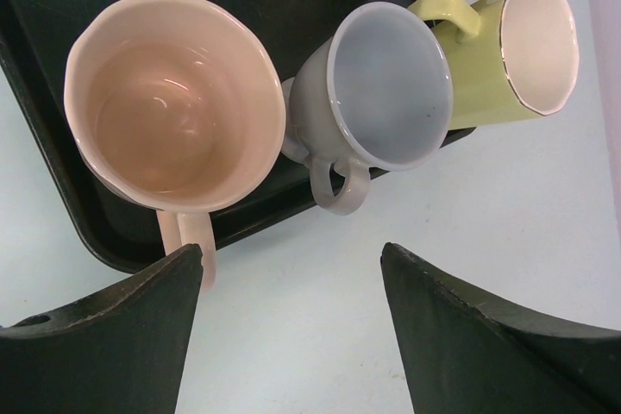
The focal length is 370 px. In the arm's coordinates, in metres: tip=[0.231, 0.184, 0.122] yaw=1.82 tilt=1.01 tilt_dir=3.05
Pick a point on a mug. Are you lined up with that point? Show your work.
Mug: at (174, 103)
Spot straight below the gripper: (227, 241)
Offset right in the image ≈ -0.029 m
Offset up in the image ≈ 0.085 m
Image right, in the arm's axes = (cos(yaw), sin(yaw)) = (cos(1.82), sin(1.82)) = (-0.247, 0.969)
Image up, in the arm's axes = (-sin(yaw), cos(yaw)) = (-0.969, -0.247)
Move = offset right × image right + offset up × image up = -0.029 × (-0.247, 0.969) + 0.085 × (-0.969, -0.247) = (-0.075, -0.049) m
Goal = tip + move = (0.231, 0.184) + (-0.075, -0.049) = (0.156, 0.135) m
Length of the move = √((-0.075)² + (-0.049)²) = 0.090 m
Lined up (within 0.02 m)? 0.090 ≥ 0.02, so no
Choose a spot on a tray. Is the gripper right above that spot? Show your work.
Tray: at (34, 28)
Spot straight below the gripper: (227, 241)
Offset right in the image ≈ -0.102 m
Offset up in the image ≈ 0.116 m
Image right, in the arm's axes = (cos(yaw), sin(yaw)) = (cos(1.82), sin(1.82)) = (-0.247, 0.969)
Image up, in the arm's axes = (-sin(yaw), cos(yaw)) = (-0.969, -0.247)
Move = offset right × image right + offset up × image up = -0.102 × (-0.247, 0.969) + 0.116 × (-0.969, -0.247) = (-0.087, -0.127) m
Goal = tip + move = (0.231, 0.184) + (-0.087, -0.127) = (0.144, 0.057) m
Length of the move = √((-0.087)² + (-0.127)²) = 0.154 m
Lined up (within 0.02 m)? 0.154 ≥ 0.02, so no
